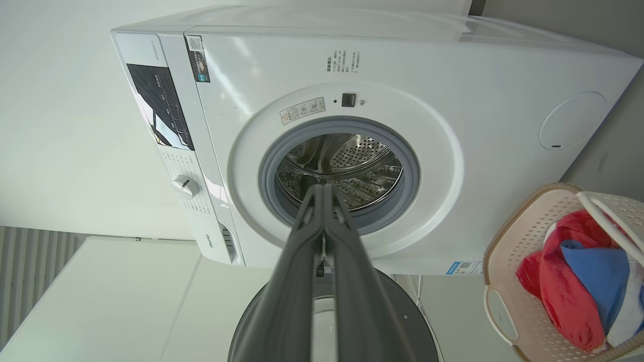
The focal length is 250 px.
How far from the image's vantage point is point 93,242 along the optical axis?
150.2cm

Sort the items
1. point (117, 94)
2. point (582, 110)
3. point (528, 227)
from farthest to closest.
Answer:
point (117, 94)
point (528, 227)
point (582, 110)

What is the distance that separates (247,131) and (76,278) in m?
1.606

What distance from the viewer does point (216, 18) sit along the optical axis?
43.6 cm

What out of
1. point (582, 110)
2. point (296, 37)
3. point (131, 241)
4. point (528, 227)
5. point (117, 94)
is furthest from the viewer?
point (131, 241)

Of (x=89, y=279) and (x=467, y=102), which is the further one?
(x=89, y=279)

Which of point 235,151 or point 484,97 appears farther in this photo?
point 235,151

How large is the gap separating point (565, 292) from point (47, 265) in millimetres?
2562

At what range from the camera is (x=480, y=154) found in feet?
1.487

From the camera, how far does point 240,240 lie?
642 mm

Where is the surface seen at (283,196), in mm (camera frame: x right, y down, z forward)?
(-89, 45, 609)

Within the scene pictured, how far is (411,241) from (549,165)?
1.067 ft

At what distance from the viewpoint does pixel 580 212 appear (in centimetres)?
40.3

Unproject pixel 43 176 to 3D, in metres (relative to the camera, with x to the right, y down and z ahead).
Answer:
(-1.409, -0.009, 1.214)

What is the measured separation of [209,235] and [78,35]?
0.846 meters

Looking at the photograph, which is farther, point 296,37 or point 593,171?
point 593,171

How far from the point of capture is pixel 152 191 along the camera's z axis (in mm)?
1270

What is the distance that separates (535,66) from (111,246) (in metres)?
2.041

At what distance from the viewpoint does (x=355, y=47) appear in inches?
13.61

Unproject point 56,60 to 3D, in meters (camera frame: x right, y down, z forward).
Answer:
(-0.949, -0.429, 0.852)

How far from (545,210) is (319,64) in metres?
0.478

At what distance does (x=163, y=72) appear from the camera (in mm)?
380

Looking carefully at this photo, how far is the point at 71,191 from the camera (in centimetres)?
127.9
